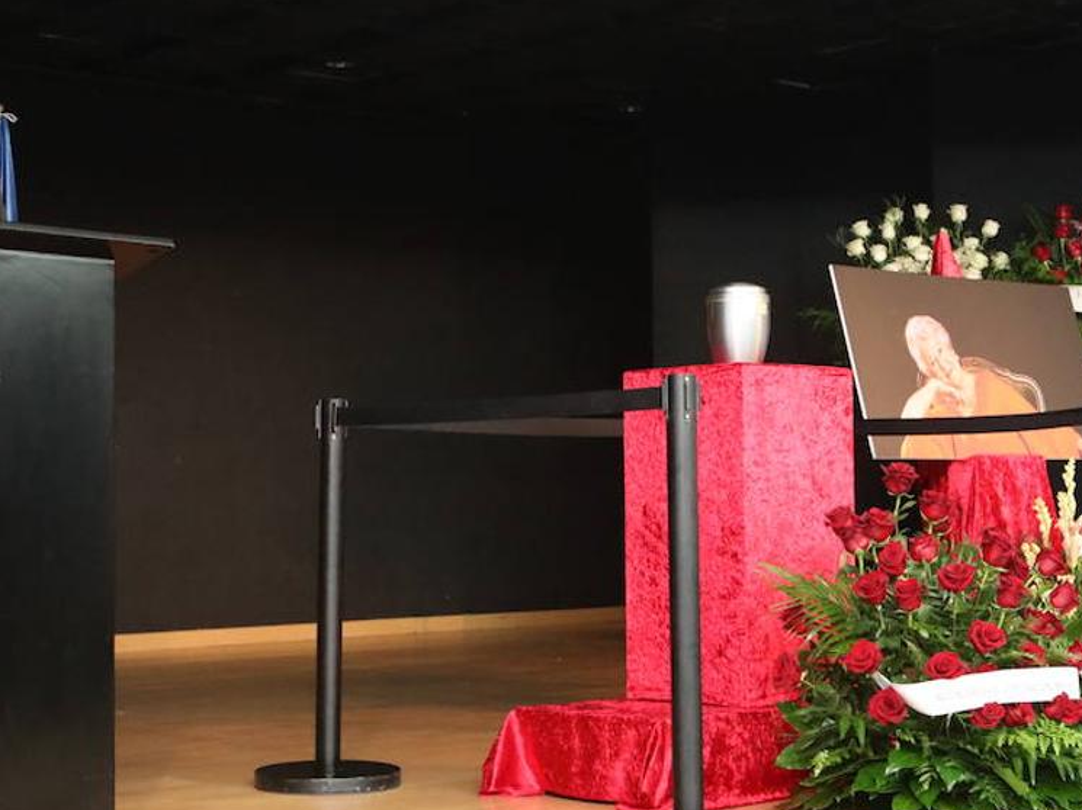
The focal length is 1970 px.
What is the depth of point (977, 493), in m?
5.395
